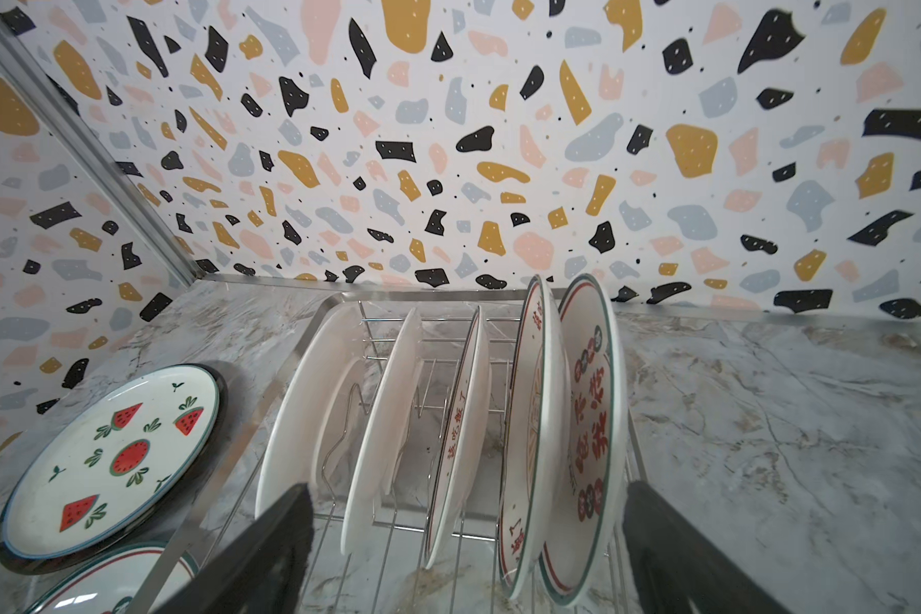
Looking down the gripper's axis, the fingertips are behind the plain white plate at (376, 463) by 8.8 centimeters.
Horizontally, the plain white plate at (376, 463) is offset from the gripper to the left.
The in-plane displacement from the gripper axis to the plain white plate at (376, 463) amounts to 5.6 centimeters left and 9.2 centimeters down.
